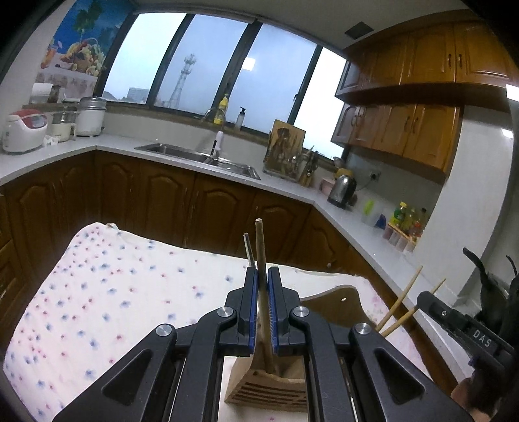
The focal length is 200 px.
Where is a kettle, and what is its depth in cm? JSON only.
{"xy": [344, 186], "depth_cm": 123.0}
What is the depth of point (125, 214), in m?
0.993
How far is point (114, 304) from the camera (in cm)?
21.1
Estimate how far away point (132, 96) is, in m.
1.262
